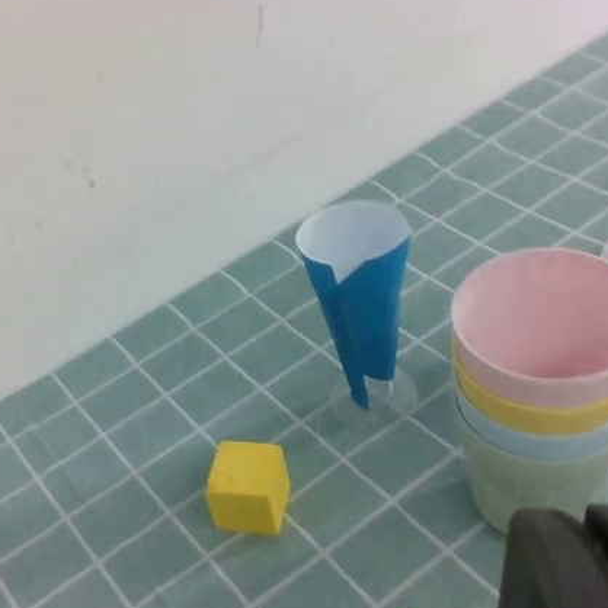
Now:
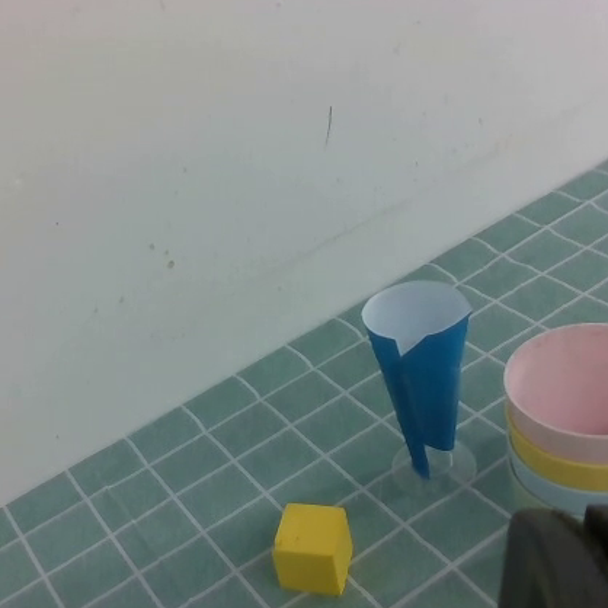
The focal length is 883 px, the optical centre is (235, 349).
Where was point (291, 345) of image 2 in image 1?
[225, 270]
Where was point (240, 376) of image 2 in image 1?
[172, 304]
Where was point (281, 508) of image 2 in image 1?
[215, 444]
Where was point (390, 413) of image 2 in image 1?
[328, 342]
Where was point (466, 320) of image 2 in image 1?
[406, 243]
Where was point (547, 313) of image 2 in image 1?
[490, 232]
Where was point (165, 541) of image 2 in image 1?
[94, 483]
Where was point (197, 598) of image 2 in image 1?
[128, 542]
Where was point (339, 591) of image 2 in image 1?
[276, 530]
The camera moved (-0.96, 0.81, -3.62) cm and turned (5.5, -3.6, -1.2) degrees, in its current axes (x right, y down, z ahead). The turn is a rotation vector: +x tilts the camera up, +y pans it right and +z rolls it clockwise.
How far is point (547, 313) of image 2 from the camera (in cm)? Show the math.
Match in image 1: (490, 232)
Lens distortion: small
Corrected for the turn = (490, 232) rotated by (-5.5, 3.6, 1.2) degrees = (551, 322)
Shift in y = 322 − 313 = 9 px, too small to triangulate
Depth ≈ 68.1 cm
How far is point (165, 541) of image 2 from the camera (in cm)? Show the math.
Match in image 1: (94, 483)
Lens distortion: small
Corrected for the turn = (94, 483) rotated by (-5.5, 3.6, 1.2) degrees = (145, 567)
Shift in y = 567 − 541 = 26 px
Pixels from centre = 567 − 349 = 218 px
Depth = (focal length × move down − pixels from centre × move ahead) ÷ shift = (883 × 0.81 − 218 × (-3.62)) ÷ 26 = (715.23 − (-789.16)) ÷ 26 = 1504.39 ÷ 26 = 57.9 cm
